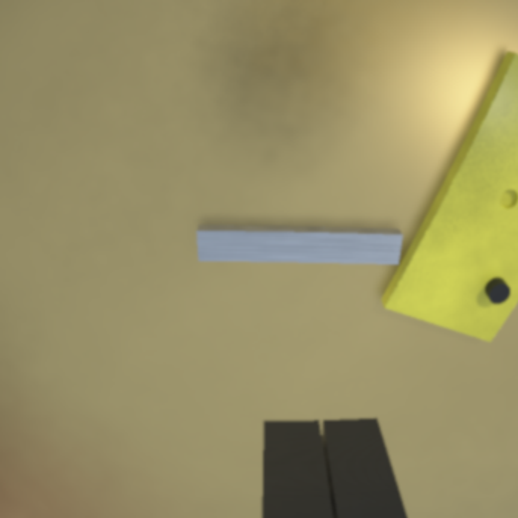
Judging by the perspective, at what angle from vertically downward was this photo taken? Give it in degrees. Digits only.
28
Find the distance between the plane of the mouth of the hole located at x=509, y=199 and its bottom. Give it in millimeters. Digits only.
4
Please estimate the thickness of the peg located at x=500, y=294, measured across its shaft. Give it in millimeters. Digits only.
15
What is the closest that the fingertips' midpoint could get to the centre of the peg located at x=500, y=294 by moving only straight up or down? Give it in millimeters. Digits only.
145
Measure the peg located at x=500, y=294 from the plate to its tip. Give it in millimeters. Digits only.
8
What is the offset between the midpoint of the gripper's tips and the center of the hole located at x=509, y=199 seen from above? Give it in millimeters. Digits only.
126
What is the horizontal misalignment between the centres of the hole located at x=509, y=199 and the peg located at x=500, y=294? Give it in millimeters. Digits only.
60
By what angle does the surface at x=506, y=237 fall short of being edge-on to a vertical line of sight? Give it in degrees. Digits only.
90
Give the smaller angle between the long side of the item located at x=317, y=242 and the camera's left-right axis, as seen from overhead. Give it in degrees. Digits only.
0
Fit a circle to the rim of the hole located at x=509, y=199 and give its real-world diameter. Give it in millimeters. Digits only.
12
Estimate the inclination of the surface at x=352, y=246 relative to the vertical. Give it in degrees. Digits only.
90
